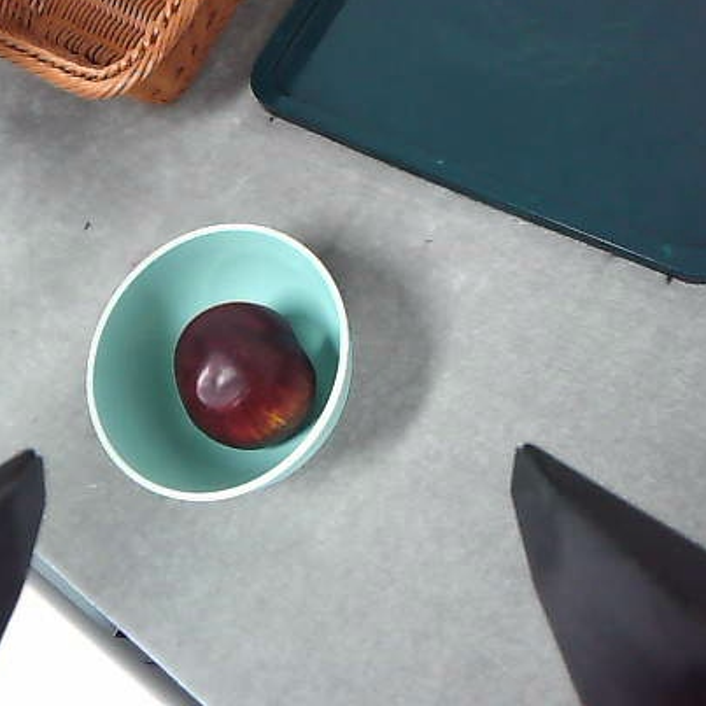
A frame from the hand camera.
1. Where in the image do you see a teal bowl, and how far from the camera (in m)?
(127, 393), 0.356 m
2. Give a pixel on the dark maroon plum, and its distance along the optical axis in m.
(244, 374), 0.324 m
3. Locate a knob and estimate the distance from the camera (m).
not found
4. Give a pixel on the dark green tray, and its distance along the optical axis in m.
(545, 60), 0.384 m
